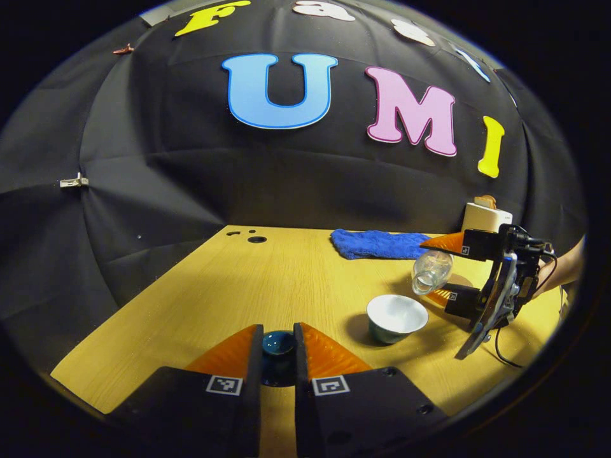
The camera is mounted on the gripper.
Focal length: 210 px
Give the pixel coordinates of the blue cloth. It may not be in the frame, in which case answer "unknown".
(375, 243)
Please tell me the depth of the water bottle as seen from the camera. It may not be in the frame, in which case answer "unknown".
unknown
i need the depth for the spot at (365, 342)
21.5 centimetres
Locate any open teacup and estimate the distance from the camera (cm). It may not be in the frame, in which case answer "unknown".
(396, 315), 22.9 centimetres
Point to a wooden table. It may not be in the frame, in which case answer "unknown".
(261, 286)
